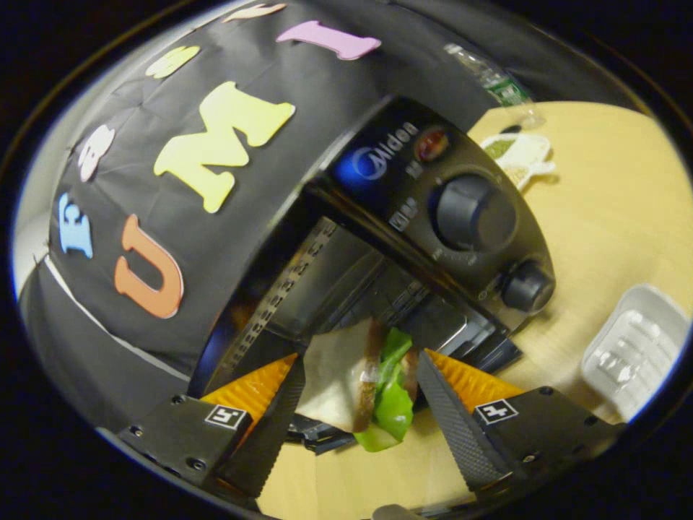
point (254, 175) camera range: 44 cm
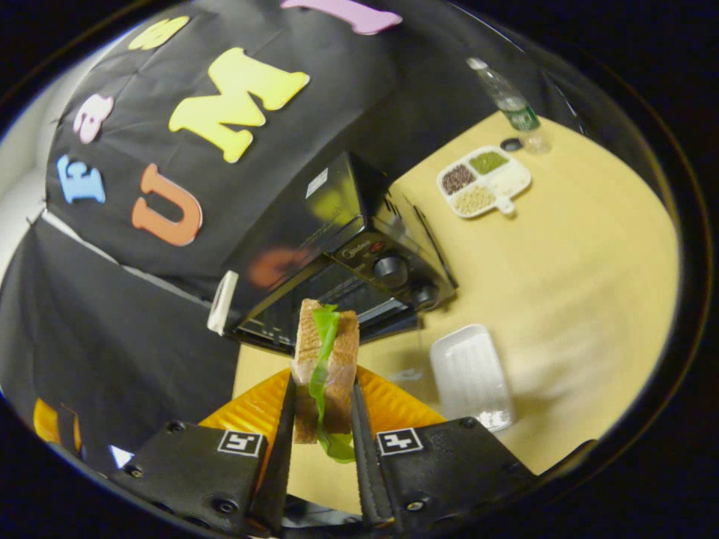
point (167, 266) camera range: 74 cm
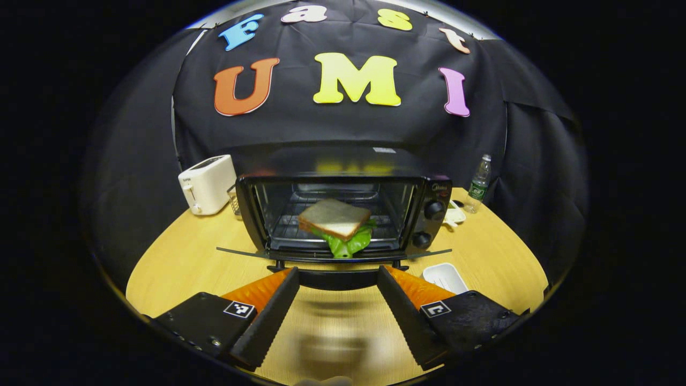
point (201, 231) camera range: 36 cm
